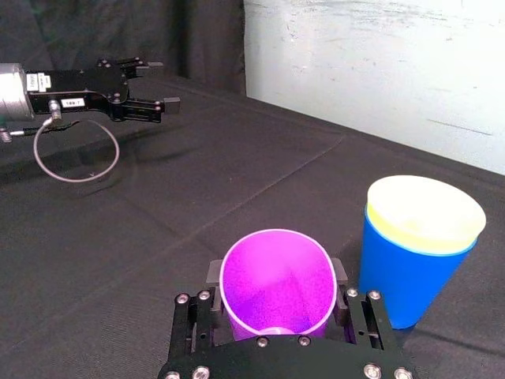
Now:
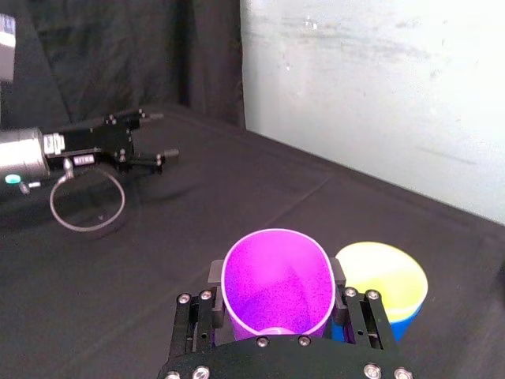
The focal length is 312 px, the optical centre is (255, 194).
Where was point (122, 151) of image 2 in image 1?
[117, 94]
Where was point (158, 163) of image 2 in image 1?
[156, 109]
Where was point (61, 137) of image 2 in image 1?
[47, 77]
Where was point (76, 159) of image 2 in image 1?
[64, 101]
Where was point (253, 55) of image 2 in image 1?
[256, 27]
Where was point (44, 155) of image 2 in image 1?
[27, 93]
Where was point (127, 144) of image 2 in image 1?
[122, 87]
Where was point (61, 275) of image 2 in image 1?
[45, 230]
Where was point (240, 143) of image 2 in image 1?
[243, 109]
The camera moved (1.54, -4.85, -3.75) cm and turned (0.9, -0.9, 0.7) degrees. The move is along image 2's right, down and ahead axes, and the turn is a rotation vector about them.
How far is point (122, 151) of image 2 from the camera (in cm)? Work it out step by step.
In image 1: (117, 94)
Lens distortion: small
Without the rotation = (117, 94) rotated by (-0.9, 0.9, -0.7) degrees = (122, 102)
Parallax in y = 102 − 151 = -49 px
Pixels from centre = 102 − 194 = -92 px
Depth = (focal length × move down − pixels from centre × move ahead) / parallax = (312 × (-4.85) − (-92) × (-3.75)) / (-49) = (-1513.2 − 345) / (-49) = -1858.2 / (-49) = 37.9 cm
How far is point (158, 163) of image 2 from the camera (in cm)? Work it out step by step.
In image 1: (156, 109)
Lens distortion: small
Without the rotation = (156, 109) rotated by (-0.9, 0.9, -0.7) degrees = (161, 116)
Parallax in y = 116 − 163 = -47 px
Pixels from centre = 116 − 194 = -78 px
Depth = (focal length × move down − pixels from centre × move ahead) / parallax = (312 × (-4.85) − (-78) × (-3.75)) / (-47) = (-1513.2 − 292.5) / (-47) = -1805.7 / (-47) = 38.4 cm
